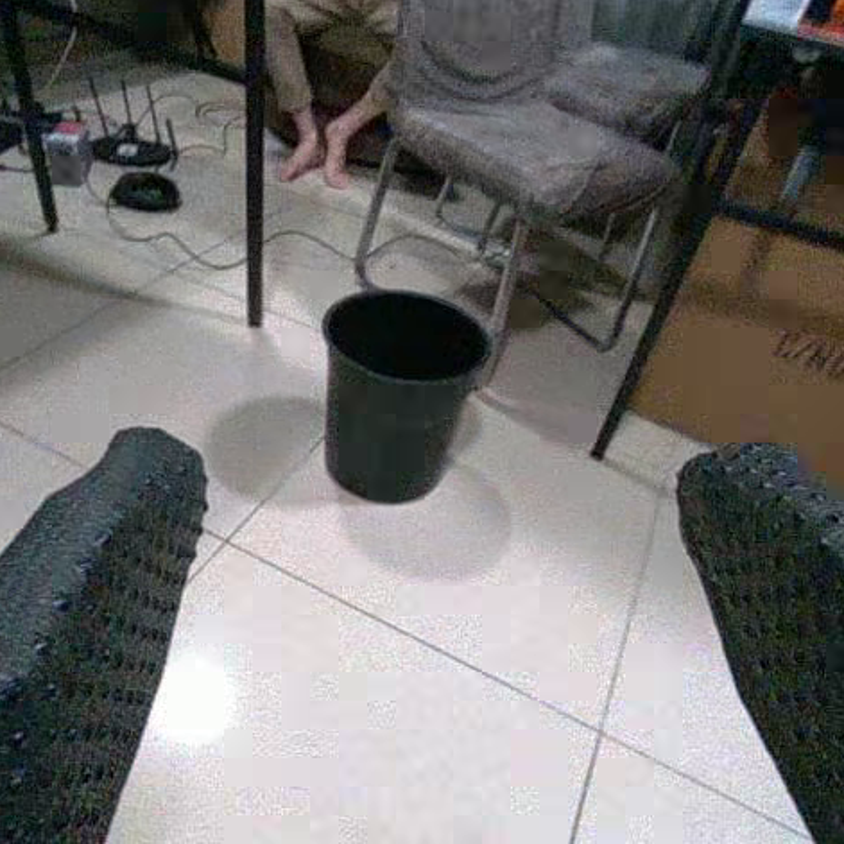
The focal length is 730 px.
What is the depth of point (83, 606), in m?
0.065
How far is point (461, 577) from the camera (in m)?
1.017
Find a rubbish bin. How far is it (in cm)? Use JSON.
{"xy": [405, 418], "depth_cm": 101.8}
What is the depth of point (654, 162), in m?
1.272
